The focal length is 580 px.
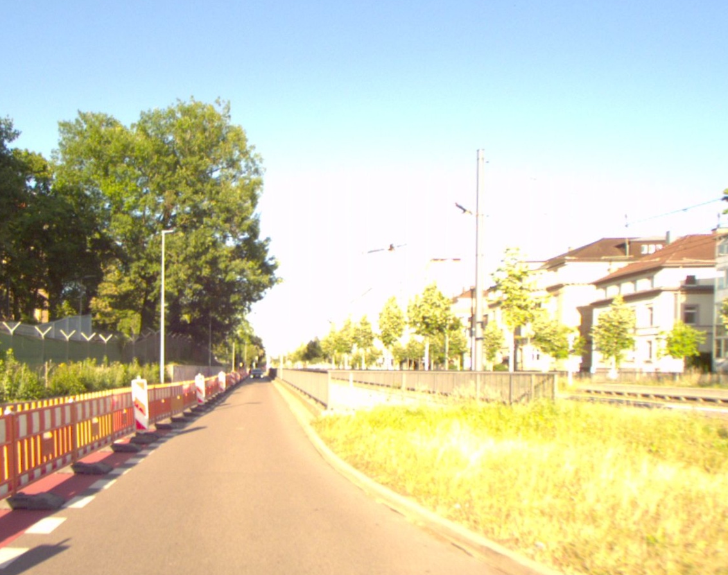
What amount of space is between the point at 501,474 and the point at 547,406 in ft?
19.8

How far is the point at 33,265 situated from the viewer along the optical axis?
3355cm

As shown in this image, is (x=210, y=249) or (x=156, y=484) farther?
(x=210, y=249)

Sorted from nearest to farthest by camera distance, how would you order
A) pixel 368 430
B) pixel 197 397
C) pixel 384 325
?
1. pixel 368 430
2. pixel 197 397
3. pixel 384 325

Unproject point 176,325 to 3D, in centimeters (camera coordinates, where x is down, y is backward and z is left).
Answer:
(349, -5672, 1901)

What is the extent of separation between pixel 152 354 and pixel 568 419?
27388 millimetres

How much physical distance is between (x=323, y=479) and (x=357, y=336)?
41584 millimetres

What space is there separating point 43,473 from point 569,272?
297ft

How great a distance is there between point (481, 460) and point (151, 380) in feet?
69.2

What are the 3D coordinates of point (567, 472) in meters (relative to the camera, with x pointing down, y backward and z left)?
(2.52, -8.60, -2.57)

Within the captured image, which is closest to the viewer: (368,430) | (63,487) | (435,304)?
(63,487)

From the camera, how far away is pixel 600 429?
44.3 feet

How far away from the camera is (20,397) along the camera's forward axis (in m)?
12.4

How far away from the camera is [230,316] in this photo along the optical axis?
167 feet

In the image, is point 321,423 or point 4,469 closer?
point 4,469

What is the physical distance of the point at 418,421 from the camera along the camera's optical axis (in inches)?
533

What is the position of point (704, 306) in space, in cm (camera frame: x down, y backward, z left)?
(278, -7205, -3280)

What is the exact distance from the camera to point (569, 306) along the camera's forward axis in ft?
300

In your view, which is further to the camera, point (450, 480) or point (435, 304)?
point (435, 304)

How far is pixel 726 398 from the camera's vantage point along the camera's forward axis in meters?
27.8

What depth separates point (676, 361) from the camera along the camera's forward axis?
6624 cm

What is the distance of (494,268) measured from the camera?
2142cm

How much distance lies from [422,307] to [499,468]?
21.4 m
